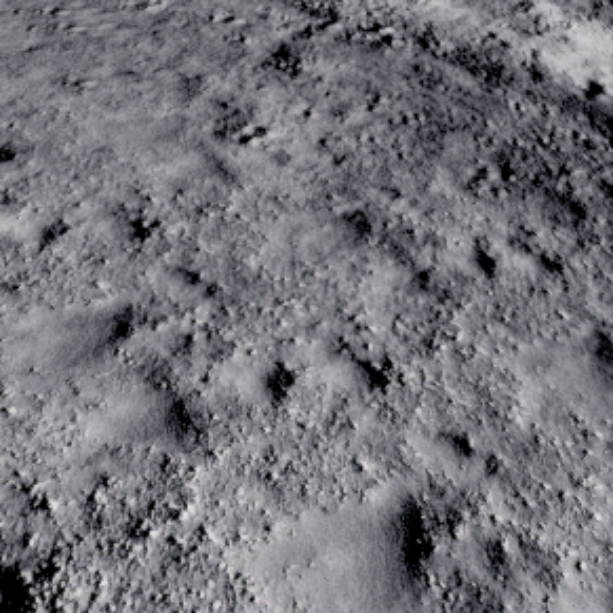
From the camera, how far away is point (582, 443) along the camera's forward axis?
262 inches

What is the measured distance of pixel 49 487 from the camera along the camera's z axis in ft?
18.7

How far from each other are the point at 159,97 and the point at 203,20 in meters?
5.09

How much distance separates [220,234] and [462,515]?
5.57 metres

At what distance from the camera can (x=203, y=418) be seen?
660cm

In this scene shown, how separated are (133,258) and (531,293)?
5262mm

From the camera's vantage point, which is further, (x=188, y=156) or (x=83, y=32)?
(x=83, y=32)

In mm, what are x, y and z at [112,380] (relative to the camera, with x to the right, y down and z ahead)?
(-1923, 789, 6998)

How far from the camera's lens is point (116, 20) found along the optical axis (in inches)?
672

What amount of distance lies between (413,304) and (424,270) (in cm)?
91

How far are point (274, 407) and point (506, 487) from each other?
2433 mm

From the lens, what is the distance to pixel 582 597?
499 cm

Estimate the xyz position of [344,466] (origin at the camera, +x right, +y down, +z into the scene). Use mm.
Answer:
(355, 1506, 6149)

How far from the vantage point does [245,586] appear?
4.92 meters

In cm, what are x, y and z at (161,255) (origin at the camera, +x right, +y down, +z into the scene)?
(-183, -55, 925)

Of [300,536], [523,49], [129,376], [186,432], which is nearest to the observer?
[300,536]

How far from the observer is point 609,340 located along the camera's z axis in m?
8.37

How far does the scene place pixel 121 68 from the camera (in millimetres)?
14629

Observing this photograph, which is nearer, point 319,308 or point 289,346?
point 289,346

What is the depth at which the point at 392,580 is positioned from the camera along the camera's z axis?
504 centimetres

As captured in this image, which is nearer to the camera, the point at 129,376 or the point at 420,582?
the point at 420,582

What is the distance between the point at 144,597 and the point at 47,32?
45.7 feet

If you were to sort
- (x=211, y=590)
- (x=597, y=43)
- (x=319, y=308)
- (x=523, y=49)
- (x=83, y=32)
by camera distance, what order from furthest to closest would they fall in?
(x=597, y=43)
(x=523, y=49)
(x=83, y=32)
(x=319, y=308)
(x=211, y=590)
